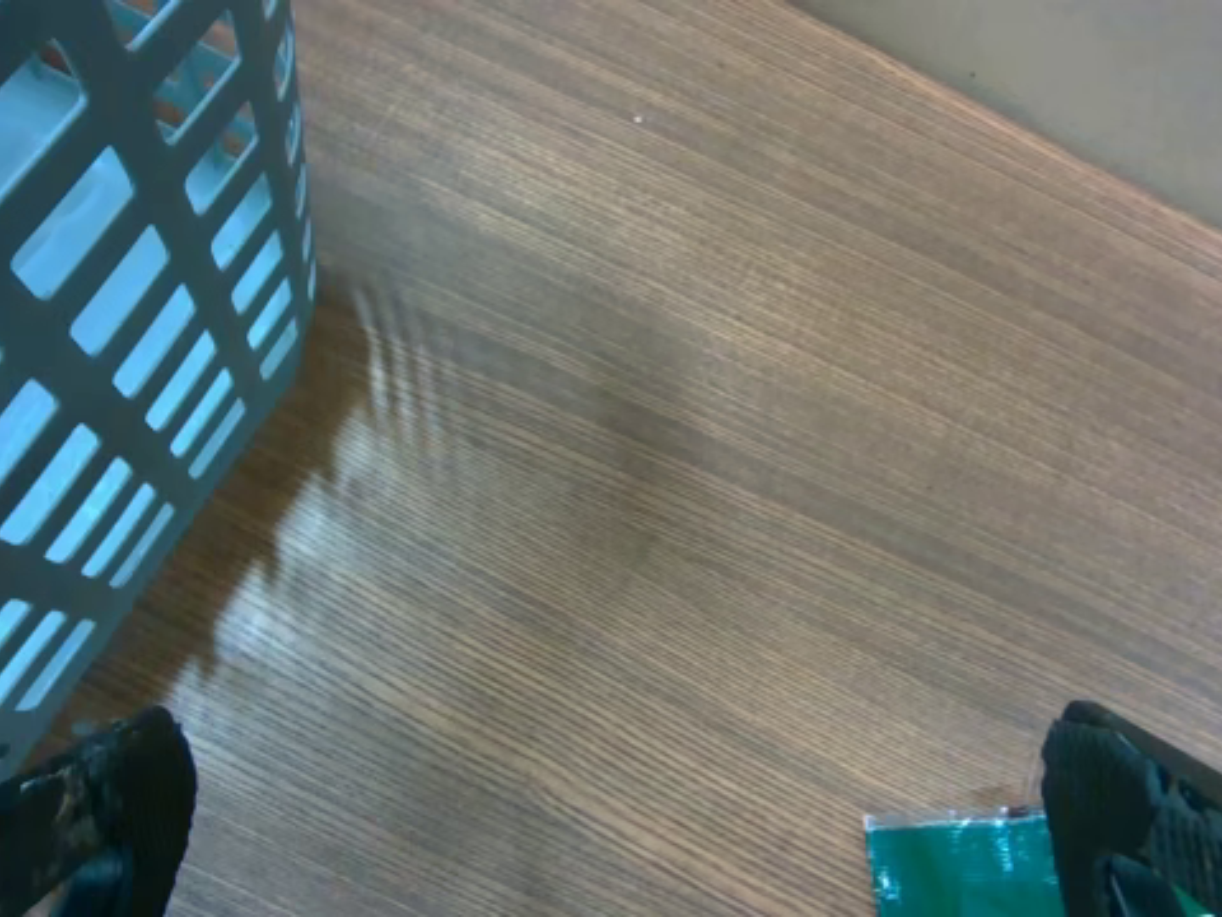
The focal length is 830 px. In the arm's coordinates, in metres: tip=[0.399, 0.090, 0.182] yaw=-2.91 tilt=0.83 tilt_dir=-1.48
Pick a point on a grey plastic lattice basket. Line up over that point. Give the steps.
Grey plastic lattice basket: pixel (64, 268)
Spot straight below the gripper: (532, 769)
Gap right in the image ≈ -0.094 m
Gap up in the image ≈ 0.081 m
Image right, in the arm's axes = (cos(yaw), sin(yaw)) = (cos(-2.91), sin(-2.91)) = (-0.973, -0.230)
Image up, in the arm's axes = (-sin(yaw), cos(yaw)) = (0.230, -0.973)
Move = gap right · image right + gap up · image up = -0.094 · (-0.973, -0.230) + 0.081 · (0.230, -0.973) = (0.110, -0.057) m
Goal = tip + move = (0.399, 0.090) + (0.110, -0.057) = (0.509, 0.033) m
Distance to move = √(0.110² + (-0.057)²) = 0.124 m
Lined up to begin with (within 0.02 m)? 0.124 ≥ 0.02, so no
